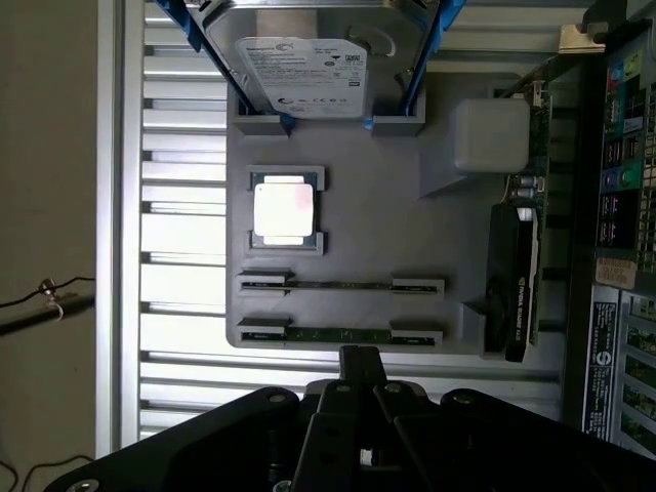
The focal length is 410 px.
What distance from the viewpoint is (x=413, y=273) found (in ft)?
0.99

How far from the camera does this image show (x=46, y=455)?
131.3 centimetres

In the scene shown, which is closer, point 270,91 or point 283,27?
point 283,27

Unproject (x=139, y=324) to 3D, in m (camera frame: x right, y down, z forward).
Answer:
(-0.151, 0.059, 0.323)

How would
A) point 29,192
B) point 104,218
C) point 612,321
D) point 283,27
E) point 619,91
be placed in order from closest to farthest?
point 283,27
point 619,91
point 612,321
point 104,218
point 29,192

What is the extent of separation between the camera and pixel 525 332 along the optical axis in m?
0.23

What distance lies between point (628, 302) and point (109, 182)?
1.287ft

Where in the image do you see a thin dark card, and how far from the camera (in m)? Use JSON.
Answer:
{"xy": [515, 291], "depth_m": 0.226}

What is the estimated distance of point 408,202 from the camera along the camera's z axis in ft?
0.98

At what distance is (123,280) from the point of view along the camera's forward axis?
0.32m

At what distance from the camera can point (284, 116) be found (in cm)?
28.1

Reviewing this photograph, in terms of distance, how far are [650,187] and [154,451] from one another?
0.28 meters

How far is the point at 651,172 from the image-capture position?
23.3 centimetres

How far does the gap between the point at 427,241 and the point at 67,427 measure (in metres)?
1.48

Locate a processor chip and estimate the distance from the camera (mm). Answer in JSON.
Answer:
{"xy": [284, 210], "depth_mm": 290}

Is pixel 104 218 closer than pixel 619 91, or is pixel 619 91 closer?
pixel 619 91

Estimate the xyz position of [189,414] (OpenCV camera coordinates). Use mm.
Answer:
(-112, 133, 324)

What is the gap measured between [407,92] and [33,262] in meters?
1.41

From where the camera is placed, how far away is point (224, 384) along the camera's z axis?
12.64 inches
